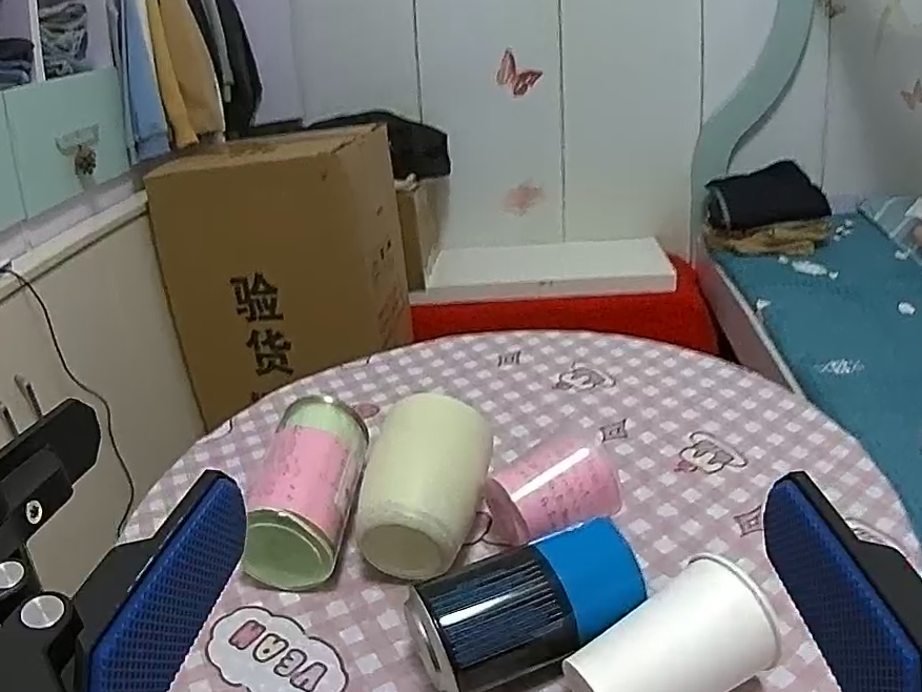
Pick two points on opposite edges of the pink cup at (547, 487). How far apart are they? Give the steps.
Actual span ≈ 8.0 cm
Endpoints: (488, 507), (614, 466)
Span in the image = sqrt((614 - 488)^2 + (507 - 466)^2) = 133 px
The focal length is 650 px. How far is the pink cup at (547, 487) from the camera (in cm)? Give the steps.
Depth = focal length * actual span / span in the image = 650 * 8.0 / 133 = 39.1 cm
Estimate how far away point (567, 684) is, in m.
0.271
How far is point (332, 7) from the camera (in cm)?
164.4
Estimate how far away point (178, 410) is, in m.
1.255
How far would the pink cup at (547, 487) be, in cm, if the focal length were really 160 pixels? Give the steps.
Depth = focal length * actual span / span in the image = 160 * 8.0 / 133 = 9.6 cm
